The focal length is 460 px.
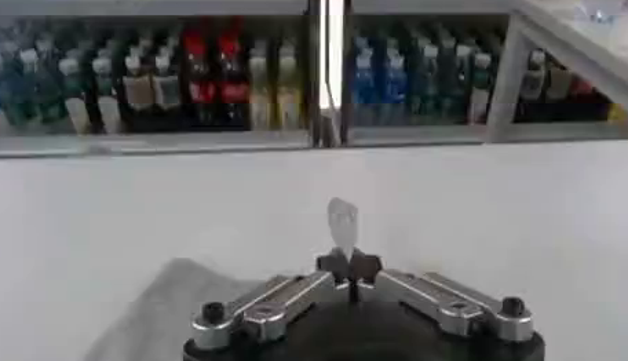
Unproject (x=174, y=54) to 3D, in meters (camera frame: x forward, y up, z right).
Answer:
(1.113, 0.306, -0.338)

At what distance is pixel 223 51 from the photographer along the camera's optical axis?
3.470 feet

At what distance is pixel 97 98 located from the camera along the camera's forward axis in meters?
1.117

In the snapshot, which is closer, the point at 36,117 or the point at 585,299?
the point at 585,299

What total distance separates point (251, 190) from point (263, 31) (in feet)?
3.244

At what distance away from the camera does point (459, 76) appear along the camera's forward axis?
110.0 centimetres

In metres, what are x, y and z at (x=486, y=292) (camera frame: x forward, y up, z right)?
(0.235, -0.058, 0.090)

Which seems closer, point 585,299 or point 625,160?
point 585,299

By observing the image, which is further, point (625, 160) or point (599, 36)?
point (599, 36)

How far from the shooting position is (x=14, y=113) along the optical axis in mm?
1104

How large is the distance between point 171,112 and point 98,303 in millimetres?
950

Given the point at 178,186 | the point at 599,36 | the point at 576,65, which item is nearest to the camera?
the point at 178,186

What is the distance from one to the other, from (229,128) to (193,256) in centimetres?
92.5

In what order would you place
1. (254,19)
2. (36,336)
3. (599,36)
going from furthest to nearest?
(254,19) → (599,36) → (36,336)

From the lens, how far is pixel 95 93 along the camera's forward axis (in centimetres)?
111.7

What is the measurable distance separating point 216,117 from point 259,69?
0.543 ft

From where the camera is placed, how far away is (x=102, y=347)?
21.2cm

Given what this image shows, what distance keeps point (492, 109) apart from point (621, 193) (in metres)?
0.720

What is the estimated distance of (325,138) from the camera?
1094mm

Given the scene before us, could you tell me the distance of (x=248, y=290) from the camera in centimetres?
23.8

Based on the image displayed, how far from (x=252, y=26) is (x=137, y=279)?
1.058 meters

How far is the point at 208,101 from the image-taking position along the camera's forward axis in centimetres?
110.2

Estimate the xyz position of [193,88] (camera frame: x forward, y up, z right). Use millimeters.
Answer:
(1084, 216, -283)
